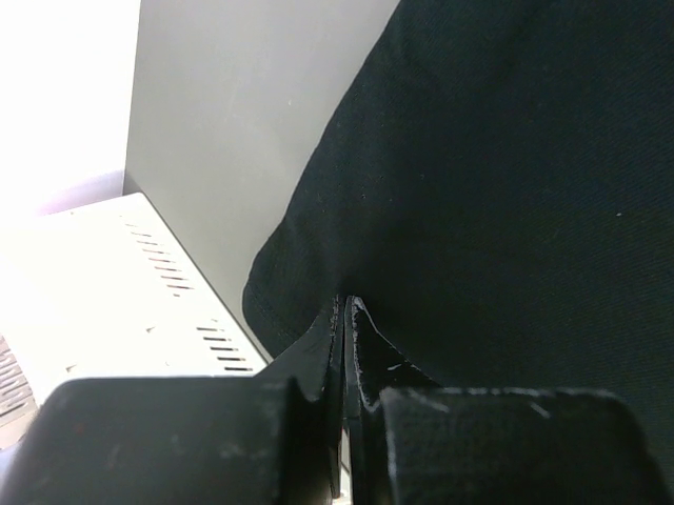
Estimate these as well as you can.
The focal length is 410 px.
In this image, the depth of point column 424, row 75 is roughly 10 centimeters.
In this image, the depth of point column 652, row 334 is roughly 9 centimeters.
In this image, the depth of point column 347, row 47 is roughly 11 centimeters.
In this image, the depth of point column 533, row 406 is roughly 3 centimeters.
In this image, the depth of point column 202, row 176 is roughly 19 centimeters.
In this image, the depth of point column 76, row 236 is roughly 21 centimeters.
